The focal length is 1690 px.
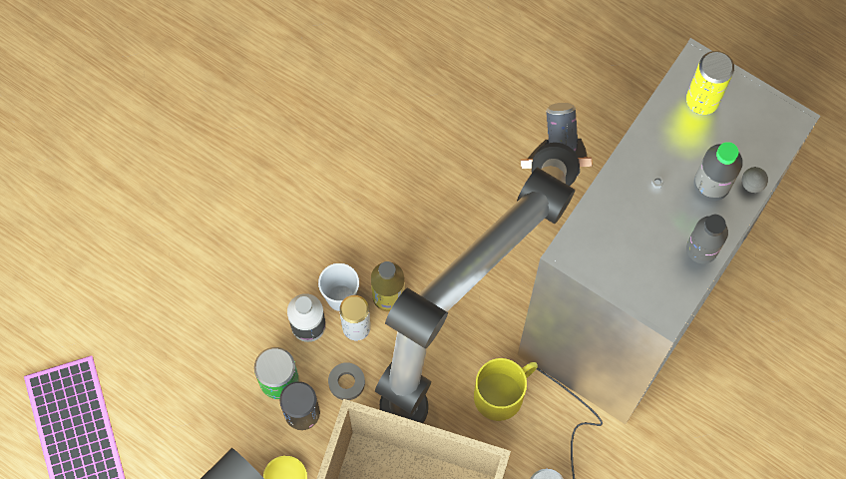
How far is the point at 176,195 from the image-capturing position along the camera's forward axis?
3254 millimetres

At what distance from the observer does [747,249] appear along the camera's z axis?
3.224 metres

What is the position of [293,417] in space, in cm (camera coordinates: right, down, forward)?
(-22.9, 31.6, 300.4)

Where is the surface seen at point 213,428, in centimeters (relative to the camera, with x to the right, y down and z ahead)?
(-38.5, 34.8, 311.6)

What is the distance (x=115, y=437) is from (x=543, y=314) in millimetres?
850

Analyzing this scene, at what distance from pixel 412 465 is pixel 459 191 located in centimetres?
54.0

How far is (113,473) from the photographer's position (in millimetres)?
3073

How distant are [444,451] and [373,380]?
223 mm

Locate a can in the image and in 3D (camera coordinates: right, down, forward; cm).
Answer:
(709,82), at (42.8, -23.5, 252.8)

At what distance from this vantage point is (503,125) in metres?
3.300

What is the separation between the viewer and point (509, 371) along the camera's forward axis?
3112 mm

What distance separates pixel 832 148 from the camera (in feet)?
10.787

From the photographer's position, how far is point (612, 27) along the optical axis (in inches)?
132.44

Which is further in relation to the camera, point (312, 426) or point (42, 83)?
point (42, 83)

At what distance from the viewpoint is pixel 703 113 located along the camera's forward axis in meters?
2.638

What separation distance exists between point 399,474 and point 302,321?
0.331 m

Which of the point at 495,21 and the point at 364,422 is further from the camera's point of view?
the point at 495,21
